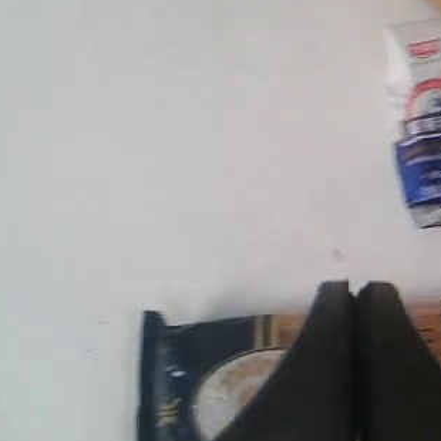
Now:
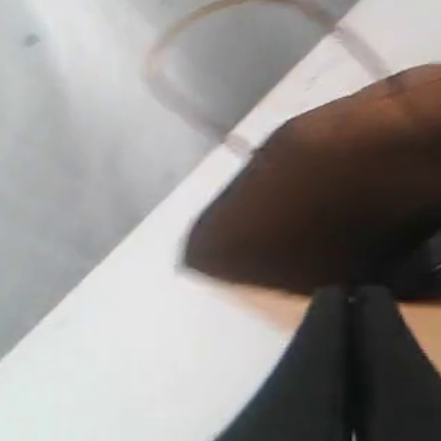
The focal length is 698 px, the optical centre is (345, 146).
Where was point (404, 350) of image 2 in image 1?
on the gripper
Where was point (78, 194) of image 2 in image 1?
out of view
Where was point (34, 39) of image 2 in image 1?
out of view
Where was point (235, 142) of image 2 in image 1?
out of view
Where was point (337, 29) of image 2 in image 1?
out of view
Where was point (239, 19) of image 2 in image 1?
out of view
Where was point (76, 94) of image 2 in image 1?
out of view
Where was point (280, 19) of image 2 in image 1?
out of view
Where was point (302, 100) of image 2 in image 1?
out of view
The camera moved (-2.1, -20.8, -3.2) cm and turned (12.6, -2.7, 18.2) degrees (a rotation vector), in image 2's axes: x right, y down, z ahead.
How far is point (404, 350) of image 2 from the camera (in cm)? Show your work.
In image 1: it moves with the camera, so can't triangulate
Depth by eye ≈ 9.2 cm
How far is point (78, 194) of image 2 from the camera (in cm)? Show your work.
In image 1: out of view, so can't triangulate
Depth by eye ≈ 72.6 cm
